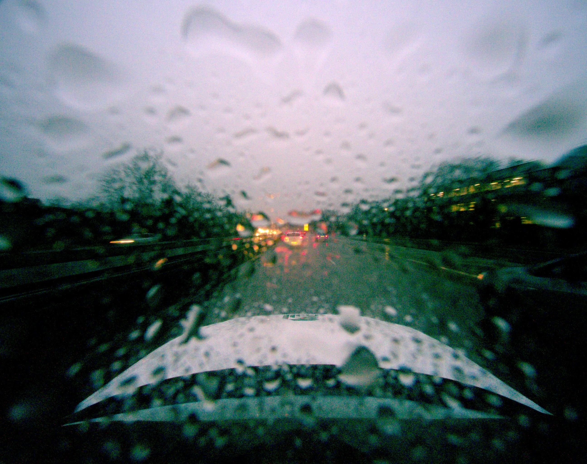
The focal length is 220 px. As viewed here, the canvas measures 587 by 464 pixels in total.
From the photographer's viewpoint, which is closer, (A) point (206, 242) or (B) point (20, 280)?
(B) point (20, 280)

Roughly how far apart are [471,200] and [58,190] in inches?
2170

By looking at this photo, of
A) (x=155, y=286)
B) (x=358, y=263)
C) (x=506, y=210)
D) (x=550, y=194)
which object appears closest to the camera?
(x=155, y=286)

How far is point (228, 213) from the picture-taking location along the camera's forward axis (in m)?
11.4

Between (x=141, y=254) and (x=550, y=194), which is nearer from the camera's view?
(x=141, y=254)

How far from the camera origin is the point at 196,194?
4858cm

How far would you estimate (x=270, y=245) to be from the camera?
23.3 m

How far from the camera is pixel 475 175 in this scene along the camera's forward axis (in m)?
25.6

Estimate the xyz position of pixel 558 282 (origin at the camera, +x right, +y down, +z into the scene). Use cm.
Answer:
(311, 61, 262)

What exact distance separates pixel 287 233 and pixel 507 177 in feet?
82.6

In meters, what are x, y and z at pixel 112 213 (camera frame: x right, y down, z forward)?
(-27.10, -2.52, 32.22)

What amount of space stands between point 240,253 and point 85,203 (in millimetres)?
26979

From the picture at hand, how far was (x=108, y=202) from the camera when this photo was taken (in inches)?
1122

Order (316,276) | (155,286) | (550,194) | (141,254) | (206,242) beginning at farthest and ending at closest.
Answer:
(550,194), (206,242), (316,276), (155,286), (141,254)

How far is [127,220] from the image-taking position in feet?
118

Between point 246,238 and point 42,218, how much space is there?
93.4 feet

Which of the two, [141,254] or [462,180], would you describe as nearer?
[141,254]

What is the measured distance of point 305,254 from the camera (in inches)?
756

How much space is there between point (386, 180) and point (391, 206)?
9.71 feet

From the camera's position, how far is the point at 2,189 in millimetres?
48618

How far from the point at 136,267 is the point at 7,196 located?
76.1 meters

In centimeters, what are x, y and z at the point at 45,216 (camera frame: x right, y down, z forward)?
(-3002, -167, 2619)

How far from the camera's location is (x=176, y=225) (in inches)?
1755
